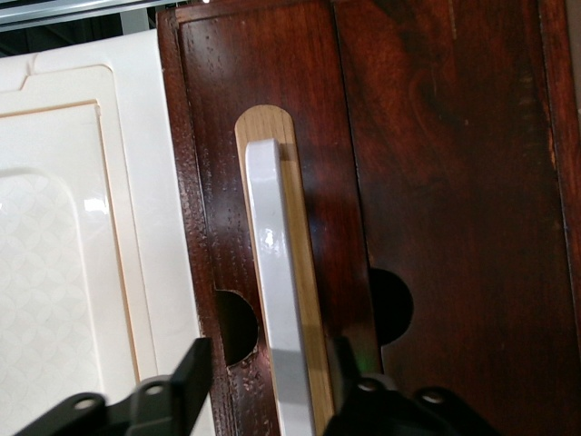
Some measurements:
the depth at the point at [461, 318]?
Roughly 18.3 centimetres
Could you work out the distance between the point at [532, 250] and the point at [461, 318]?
Roughly 5.0 centimetres
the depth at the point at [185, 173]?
Roughly 19.2 centimetres
